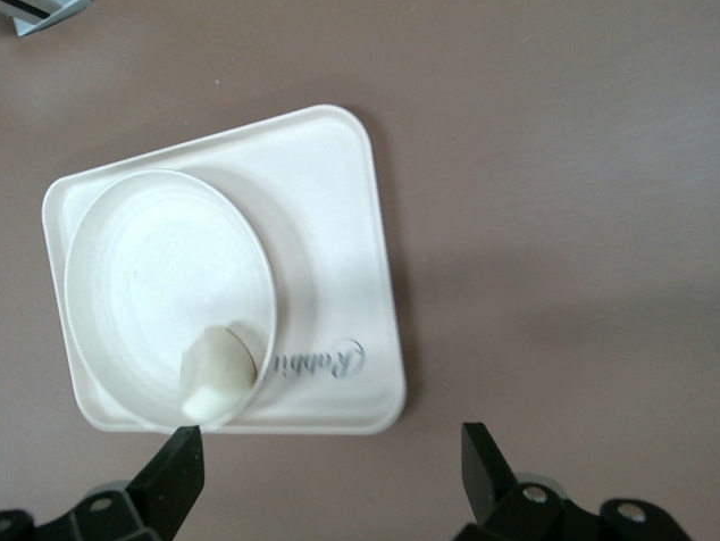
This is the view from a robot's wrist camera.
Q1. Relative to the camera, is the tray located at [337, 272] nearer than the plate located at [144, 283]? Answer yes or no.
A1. Yes.

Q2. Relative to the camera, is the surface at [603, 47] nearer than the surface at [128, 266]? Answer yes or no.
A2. Yes.

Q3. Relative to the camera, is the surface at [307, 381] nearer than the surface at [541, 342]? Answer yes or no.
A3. No.

